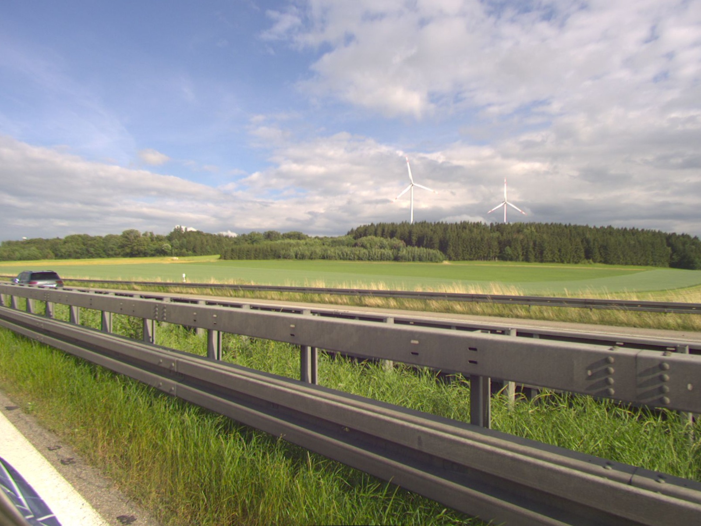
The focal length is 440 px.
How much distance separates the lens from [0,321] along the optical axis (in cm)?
812

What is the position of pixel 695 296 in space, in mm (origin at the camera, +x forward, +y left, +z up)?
(12820, -10218, -949)

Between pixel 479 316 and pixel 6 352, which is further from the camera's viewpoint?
pixel 479 316

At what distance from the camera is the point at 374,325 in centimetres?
1306

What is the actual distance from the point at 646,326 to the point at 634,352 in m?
5.03

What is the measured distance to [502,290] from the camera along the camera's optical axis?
16351mm

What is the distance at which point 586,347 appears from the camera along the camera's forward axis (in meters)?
9.06

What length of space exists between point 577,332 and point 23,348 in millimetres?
11626

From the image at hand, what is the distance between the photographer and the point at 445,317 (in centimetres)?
1541

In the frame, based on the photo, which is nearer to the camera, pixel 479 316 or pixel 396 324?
pixel 396 324

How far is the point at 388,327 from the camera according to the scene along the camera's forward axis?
12.5 metres

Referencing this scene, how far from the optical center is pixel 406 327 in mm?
12290

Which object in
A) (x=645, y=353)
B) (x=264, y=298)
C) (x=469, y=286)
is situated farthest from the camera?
(x=264, y=298)

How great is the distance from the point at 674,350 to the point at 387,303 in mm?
11705

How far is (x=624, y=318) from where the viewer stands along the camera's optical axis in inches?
522

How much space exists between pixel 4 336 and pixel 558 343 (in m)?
10.7

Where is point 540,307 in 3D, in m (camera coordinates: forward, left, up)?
(16.18, -7.09, -1.61)

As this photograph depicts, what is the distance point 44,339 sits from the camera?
6.00 meters

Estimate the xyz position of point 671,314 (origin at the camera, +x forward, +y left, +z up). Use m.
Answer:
(12.69, -9.43, -1.48)

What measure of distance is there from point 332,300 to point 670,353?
14952mm

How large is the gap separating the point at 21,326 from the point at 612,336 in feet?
40.4

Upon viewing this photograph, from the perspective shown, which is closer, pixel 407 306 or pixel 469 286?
pixel 469 286

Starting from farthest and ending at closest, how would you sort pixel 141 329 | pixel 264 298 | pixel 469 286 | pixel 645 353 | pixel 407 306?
1. pixel 264 298
2. pixel 407 306
3. pixel 469 286
4. pixel 645 353
5. pixel 141 329
